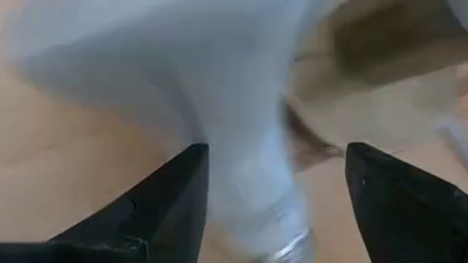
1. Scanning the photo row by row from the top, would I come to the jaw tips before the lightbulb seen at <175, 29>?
Nope.
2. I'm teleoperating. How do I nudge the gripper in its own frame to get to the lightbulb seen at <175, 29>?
3.3 cm to the left / 2.9 cm up / 4.1 cm forward.
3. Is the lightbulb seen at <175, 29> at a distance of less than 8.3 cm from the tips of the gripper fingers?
Yep.
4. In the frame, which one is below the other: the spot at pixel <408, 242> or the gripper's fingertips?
The spot at pixel <408, 242>.
